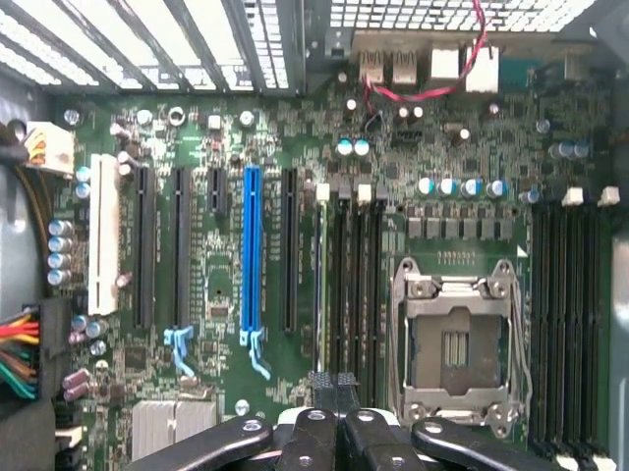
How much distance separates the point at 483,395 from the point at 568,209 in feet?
0.38

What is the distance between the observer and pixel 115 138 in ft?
0.72

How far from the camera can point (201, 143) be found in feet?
0.72

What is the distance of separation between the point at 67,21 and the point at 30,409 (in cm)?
17.4

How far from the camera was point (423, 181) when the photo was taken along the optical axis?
21.3 cm

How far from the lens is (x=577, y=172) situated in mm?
223

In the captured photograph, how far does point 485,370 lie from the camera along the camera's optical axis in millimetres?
219

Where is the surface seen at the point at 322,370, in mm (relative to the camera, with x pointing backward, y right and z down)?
(-216, 5, 73)

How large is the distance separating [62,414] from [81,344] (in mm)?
38

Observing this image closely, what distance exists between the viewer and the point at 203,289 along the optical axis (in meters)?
0.22

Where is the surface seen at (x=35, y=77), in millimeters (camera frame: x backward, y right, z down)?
(-198, -144, -84)

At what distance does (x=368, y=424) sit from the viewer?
0.10 meters

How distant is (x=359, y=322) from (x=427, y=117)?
124mm

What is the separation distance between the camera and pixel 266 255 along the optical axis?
0.725 feet

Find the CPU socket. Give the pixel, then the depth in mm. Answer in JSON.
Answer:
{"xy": [457, 342], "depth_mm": 219}
